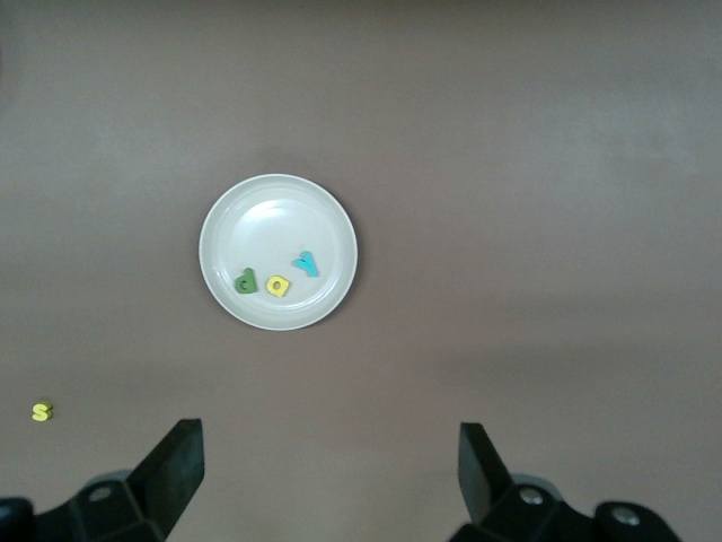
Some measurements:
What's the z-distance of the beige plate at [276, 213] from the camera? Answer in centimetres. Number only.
56.6
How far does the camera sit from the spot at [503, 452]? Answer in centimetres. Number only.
61.7
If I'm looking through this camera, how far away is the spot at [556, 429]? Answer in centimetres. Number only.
61.4
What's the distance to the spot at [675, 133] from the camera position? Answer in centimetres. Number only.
56.3
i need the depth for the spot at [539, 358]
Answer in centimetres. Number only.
60.0
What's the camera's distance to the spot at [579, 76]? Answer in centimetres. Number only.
55.2
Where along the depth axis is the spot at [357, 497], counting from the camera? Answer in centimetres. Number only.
62.5
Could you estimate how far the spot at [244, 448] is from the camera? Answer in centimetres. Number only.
61.4
